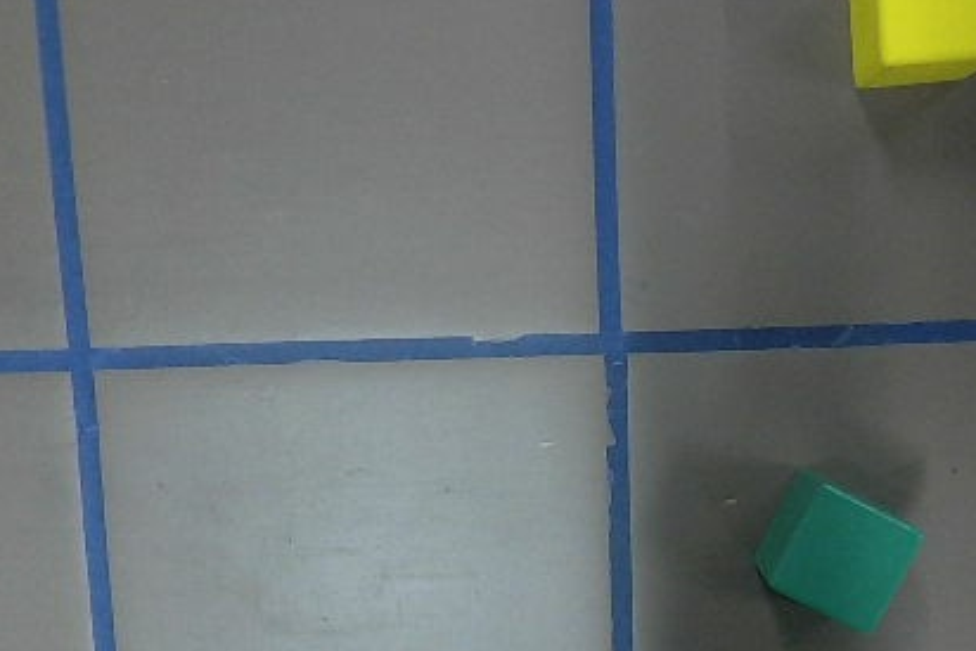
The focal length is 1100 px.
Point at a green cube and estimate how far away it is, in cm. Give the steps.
Location: (835, 555)
Endpoints: (772, 521), (899, 585)
Span in pixels = sqrt((899 - 772)^2 + (585 - 521)^2) = 142 px
Actual span: about 5.9 cm
Distance from the camera = focal length * actual span / span in pixels = 1100 * 5.9 / 142 = 45.7 cm
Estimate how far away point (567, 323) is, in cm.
49.0
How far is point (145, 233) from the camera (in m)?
0.48
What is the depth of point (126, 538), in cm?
50.2
